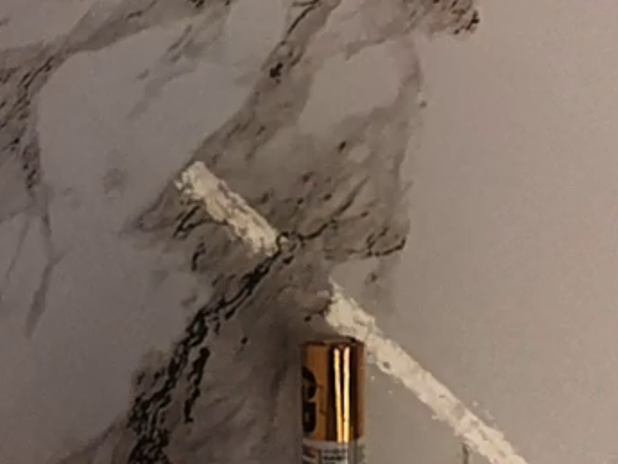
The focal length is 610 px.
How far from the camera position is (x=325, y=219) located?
0.343ft

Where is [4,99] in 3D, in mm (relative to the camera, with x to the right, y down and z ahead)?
(-58, -25, 104)

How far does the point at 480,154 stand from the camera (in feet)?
0.352

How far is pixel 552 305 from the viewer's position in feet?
0.345

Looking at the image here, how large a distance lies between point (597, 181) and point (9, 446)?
122mm

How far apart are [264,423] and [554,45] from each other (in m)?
0.091

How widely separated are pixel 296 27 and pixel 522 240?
0.188 ft

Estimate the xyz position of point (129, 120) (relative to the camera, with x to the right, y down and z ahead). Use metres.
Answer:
(-0.032, -0.020, 0.105)

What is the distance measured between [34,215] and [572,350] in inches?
4.01

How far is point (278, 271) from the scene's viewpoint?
0.339ft

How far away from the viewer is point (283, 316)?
0.103 metres

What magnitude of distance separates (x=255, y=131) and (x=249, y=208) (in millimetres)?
14

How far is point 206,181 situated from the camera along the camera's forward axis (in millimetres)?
104

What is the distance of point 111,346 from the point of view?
0.100 meters

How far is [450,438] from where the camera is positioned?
0.102 m

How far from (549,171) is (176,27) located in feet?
0.247

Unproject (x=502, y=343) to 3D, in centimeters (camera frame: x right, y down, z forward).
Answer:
(3.5, 2.0, 10.4)

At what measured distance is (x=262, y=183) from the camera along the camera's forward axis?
10.5 cm
